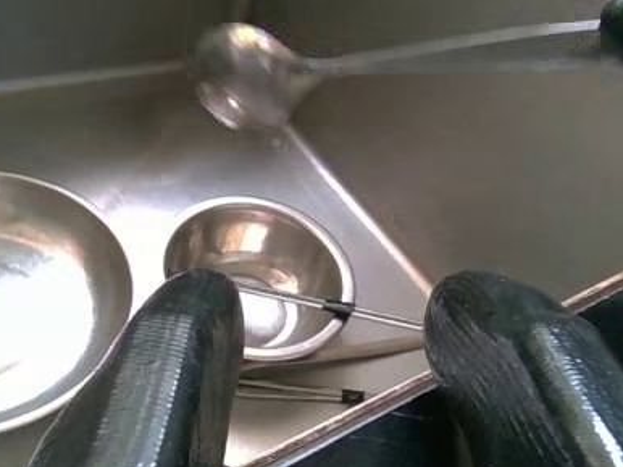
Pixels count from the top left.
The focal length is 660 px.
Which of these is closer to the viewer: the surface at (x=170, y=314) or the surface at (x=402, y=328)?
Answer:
surface at (x=170, y=314)
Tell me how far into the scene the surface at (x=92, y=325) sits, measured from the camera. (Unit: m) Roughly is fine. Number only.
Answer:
0.38
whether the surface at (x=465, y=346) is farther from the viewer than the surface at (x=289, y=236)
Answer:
no
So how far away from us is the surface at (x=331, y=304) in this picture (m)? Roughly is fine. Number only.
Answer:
0.41
